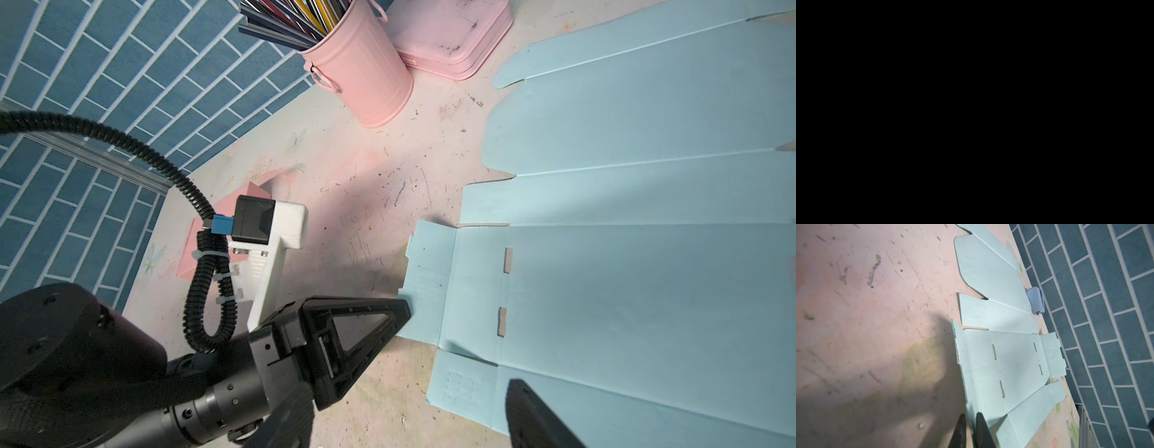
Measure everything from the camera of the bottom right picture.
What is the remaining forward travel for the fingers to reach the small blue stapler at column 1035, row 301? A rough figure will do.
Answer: About 25 centimetres, forward only.
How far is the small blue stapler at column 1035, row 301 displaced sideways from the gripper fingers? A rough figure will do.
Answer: I'd say 16 centimetres to the right.
